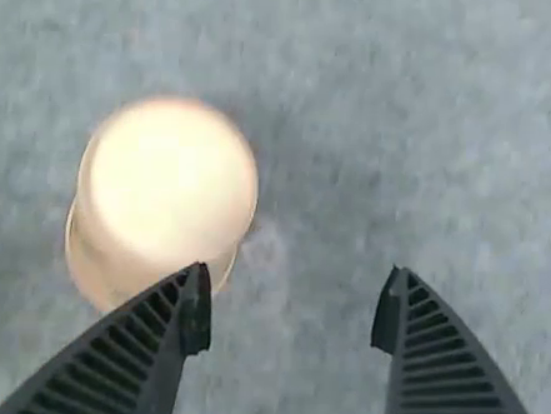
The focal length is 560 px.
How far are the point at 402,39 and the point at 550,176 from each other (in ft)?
0.359

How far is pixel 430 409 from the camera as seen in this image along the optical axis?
0.091m

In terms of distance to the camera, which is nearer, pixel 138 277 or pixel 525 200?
pixel 138 277

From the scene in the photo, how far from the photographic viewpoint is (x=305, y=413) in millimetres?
249

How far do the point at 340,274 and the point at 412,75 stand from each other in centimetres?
11.8

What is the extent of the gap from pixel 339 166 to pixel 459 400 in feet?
0.642

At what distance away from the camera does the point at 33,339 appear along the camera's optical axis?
0.744 ft

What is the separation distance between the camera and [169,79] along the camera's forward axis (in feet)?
0.883

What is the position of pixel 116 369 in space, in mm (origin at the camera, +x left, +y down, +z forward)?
(27, 28, 96)

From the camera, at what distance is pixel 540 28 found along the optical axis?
339mm

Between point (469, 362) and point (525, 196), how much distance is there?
0.227 meters

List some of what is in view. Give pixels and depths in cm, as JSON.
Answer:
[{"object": "single brown paper cup", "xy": [164, 198], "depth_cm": 17.3}]

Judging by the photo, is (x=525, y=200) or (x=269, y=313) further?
(x=525, y=200)

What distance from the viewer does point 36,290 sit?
0.231 metres

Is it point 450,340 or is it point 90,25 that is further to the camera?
point 90,25

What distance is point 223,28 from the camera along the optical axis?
0.930 feet

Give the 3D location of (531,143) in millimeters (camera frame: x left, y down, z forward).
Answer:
(-140, -35, 316)

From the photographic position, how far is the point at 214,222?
177 mm
